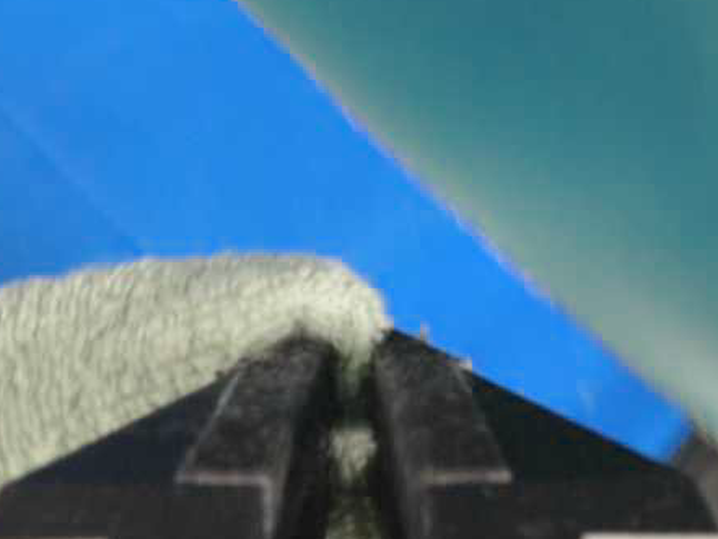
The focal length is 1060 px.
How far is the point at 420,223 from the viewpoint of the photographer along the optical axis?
550 millimetres

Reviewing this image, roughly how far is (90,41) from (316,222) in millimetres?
144

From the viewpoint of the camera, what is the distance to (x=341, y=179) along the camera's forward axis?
0.55 m

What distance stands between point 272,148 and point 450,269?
110mm

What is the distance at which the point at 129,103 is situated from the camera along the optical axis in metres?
0.53

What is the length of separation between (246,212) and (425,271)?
0.314 feet

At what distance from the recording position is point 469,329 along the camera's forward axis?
53.7 centimetres

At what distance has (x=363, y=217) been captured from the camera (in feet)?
1.78

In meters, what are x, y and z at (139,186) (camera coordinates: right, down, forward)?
(-0.106, -0.040, 0.515)

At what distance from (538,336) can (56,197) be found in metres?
0.25

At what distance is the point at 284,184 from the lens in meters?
0.54

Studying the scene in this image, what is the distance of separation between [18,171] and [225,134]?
102mm

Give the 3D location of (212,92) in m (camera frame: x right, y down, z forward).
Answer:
(-0.074, -0.090, 0.542)

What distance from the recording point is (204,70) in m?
0.54

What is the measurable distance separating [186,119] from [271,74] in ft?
0.17

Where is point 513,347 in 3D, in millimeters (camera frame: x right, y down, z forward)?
(79, 40, 540)

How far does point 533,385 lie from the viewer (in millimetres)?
537

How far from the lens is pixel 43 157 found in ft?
1.66
